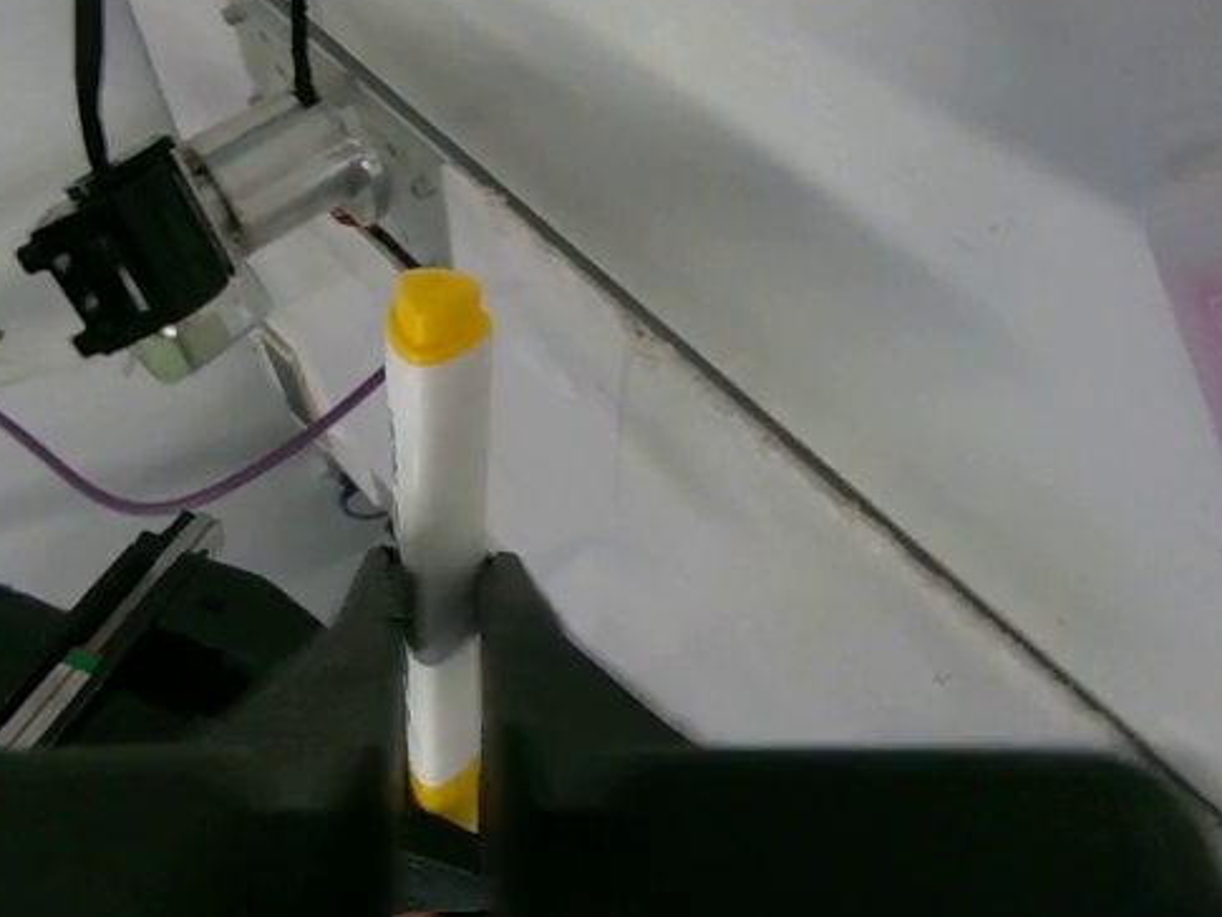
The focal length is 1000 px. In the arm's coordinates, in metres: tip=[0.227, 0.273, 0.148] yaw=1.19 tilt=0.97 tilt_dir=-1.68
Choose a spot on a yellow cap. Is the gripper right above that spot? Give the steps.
Yellow cap: pixel (439, 321)
Where the gripper would land: (1100, 114)
Offset right in the image ≈ -0.009 m
Offset up in the image ≈ 0.049 m (measured in the arm's xy plane; from this camera angle, the point appears below the landing spot)
Image right, in the arm's axes = (cos(yaw), sin(yaw)) = (cos(1.19), sin(1.19)) = (0.372, 0.928)
Image up, in the arm's axes = (-sin(yaw), cos(yaw)) = (-0.928, 0.372)
Move = offset right * image right + offset up * image up = -0.009 * (0.372, 0.928) + 0.049 * (-0.928, 0.372) = (-0.049, 0.010) m
Goal = tip + move = (0.227, 0.273) + (-0.049, 0.010) = (0.178, 0.283) m
Distance to move = sqrt((-0.049)^2 + 0.010^2) = 0.050 m
Lined up (within 0.02 m)? 0.050 >= 0.02, so no
